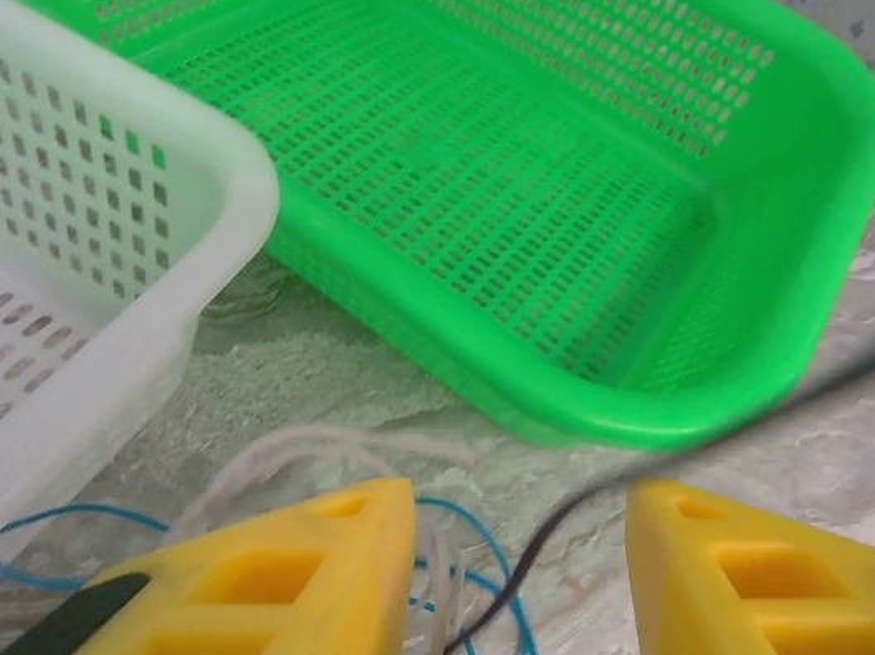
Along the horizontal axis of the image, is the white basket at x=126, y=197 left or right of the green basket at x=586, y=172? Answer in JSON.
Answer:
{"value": "left"}
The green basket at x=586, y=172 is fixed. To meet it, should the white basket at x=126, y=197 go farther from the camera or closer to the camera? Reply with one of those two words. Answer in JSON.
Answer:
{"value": "farther"}
